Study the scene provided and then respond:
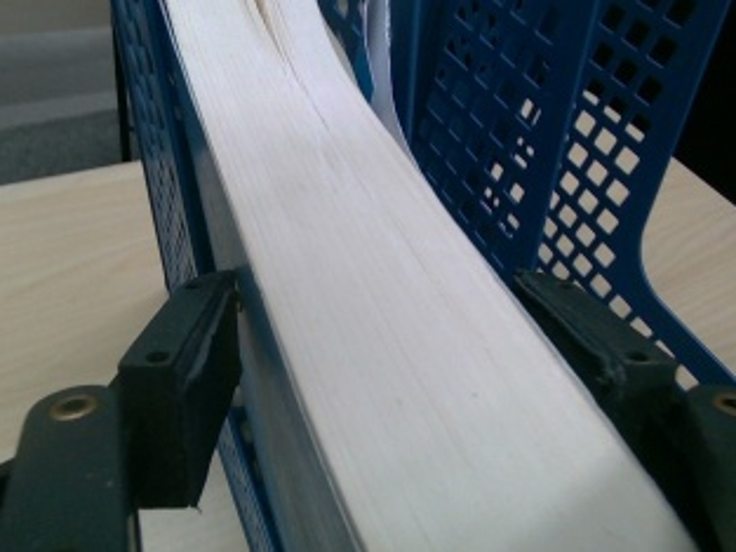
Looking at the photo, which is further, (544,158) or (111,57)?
(111,57)

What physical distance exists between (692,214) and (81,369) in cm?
54.8

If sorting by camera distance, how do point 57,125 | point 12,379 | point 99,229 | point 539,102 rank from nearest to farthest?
point 539,102 → point 12,379 → point 99,229 → point 57,125

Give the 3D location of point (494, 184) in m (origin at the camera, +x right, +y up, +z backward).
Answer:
(0.067, 0.049, -0.277)

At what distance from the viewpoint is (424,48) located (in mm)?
293

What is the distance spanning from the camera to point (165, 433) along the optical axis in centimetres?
6.6

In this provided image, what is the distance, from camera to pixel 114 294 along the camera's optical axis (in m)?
0.34

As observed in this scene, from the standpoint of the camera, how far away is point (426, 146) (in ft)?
1.05

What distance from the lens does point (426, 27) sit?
28.4 centimetres

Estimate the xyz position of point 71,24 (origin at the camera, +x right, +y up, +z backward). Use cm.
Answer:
(-79.8, 67.9, -130.2)

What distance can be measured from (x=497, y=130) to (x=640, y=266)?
0.12 meters

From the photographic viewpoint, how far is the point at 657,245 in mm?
479

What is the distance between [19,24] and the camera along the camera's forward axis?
1238 millimetres

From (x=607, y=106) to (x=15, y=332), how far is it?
15.27 inches

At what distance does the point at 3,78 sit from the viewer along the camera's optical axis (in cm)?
144.2

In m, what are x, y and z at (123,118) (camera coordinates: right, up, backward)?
(-0.614, 0.395, -1.228)

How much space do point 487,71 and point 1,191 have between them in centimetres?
36.9

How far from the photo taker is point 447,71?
286mm

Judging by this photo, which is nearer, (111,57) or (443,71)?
(443,71)

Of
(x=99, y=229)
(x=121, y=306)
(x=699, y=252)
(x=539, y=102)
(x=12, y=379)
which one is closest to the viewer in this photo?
(x=539, y=102)

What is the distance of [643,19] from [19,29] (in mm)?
1518

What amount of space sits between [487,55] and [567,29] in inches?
1.97
